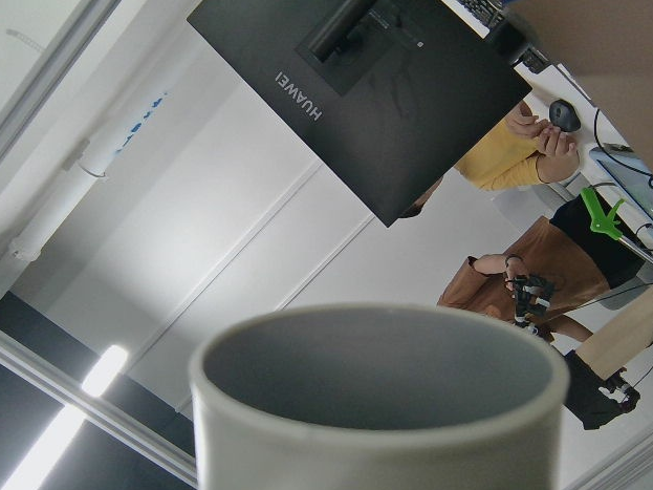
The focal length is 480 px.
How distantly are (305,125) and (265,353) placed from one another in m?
0.732

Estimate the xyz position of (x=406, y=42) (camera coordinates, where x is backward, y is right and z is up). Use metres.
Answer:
(-0.787, 0.130, 0.329)

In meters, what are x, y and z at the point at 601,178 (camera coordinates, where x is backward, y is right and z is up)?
(-1.341, 0.761, 0.183)

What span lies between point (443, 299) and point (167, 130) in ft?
5.534

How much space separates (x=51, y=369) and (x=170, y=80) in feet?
5.750

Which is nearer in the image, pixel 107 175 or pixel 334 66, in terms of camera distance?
pixel 334 66

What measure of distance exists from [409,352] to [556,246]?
2002 millimetres

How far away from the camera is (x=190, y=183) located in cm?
269.0

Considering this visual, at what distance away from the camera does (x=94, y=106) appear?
228.5 centimetres

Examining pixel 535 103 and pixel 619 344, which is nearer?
pixel 535 103

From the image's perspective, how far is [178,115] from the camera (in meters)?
2.588

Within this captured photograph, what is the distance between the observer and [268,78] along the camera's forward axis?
0.847 metres

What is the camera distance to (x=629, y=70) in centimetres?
56.1

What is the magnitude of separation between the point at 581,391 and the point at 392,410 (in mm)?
1761

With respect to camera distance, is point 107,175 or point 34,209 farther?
point 107,175

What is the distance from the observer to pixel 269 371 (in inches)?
5.52

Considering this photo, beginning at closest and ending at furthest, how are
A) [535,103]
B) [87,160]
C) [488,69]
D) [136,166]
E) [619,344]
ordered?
[488,69], [535,103], [619,344], [87,160], [136,166]

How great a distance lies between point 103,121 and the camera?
92.22 inches

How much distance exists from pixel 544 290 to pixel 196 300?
6.411 ft

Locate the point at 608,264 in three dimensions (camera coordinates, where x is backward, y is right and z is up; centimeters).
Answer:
(-188.2, 109.6, -7.7)

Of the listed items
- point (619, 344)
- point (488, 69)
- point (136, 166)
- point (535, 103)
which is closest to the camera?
point (488, 69)

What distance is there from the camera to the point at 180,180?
8.809 feet

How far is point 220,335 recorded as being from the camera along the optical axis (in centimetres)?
12.6
